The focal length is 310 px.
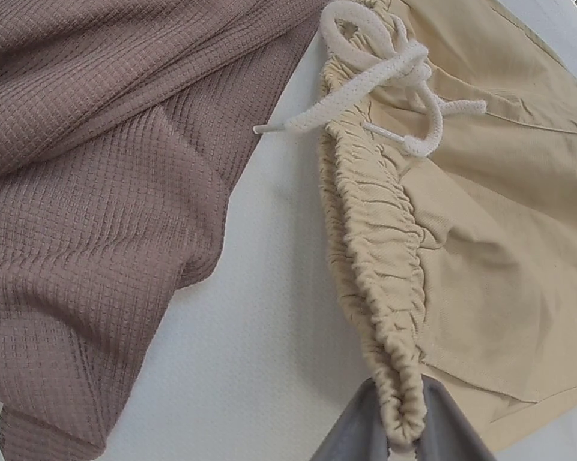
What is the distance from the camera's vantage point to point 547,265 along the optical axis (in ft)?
0.600

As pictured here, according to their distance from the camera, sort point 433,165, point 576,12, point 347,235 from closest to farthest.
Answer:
1. point 347,235
2. point 433,165
3. point 576,12

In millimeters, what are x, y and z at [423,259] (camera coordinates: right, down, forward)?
(47, 11, 104)

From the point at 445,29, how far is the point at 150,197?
194 millimetres

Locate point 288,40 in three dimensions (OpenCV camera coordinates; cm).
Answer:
(-0.5, -9.2, 14.0)

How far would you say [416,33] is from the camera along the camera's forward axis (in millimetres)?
159

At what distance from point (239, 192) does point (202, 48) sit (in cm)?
5.9

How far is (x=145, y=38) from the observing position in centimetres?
10.3

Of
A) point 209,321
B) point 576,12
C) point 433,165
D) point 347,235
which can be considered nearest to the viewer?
point 347,235

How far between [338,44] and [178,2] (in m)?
0.065

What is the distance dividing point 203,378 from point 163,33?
0.403 ft

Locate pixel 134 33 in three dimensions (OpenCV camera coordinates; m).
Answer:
(-0.061, -0.069, 0.103)

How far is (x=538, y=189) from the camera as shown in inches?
6.63

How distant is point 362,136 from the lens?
0.390 ft

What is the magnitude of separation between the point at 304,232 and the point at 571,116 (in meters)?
0.236

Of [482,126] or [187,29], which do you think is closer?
[187,29]

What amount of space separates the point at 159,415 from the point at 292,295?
6.7 cm

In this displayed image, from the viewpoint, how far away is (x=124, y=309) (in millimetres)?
92

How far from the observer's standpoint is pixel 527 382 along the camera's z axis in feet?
0.478

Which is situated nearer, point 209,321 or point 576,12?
point 209,321

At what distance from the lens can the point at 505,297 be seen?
12.7 centimetres

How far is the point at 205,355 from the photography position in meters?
0.112

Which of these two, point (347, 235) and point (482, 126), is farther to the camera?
point (482, 126)
